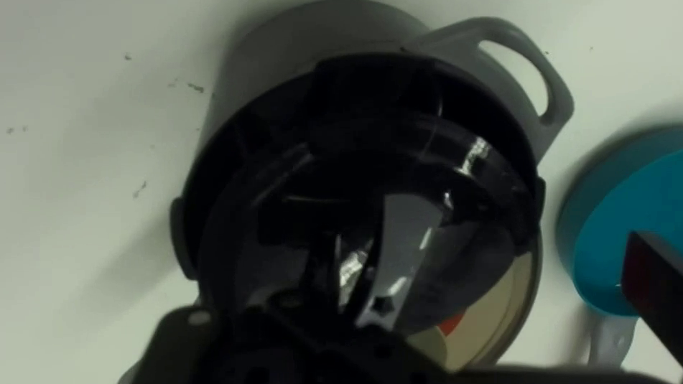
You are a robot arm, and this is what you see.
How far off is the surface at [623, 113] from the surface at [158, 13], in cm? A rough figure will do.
22 centimeters
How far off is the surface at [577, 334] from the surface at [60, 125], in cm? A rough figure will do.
32 centimeters
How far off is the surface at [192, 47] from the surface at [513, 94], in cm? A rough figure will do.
13 centimeters
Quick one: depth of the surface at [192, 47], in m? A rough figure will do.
0.21 meters
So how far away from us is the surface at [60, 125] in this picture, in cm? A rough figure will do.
23 centimeters
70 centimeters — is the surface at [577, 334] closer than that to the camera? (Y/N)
Y
